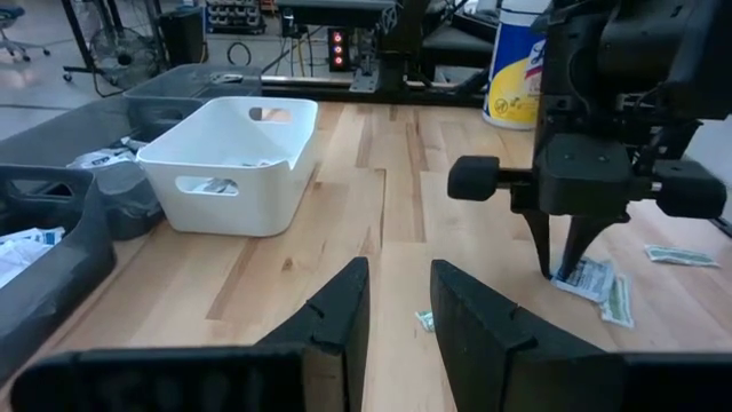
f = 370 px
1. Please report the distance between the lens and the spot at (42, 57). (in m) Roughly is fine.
Looks like 3.31 m.
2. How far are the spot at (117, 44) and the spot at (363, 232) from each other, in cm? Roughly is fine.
Estimated: 321 cm.
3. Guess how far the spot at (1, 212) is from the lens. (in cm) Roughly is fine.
33 cm from the camera.
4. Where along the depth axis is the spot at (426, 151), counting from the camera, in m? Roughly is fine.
It's about 0.54 m away.
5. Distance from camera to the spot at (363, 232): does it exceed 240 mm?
yes
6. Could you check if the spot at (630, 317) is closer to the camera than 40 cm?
yes
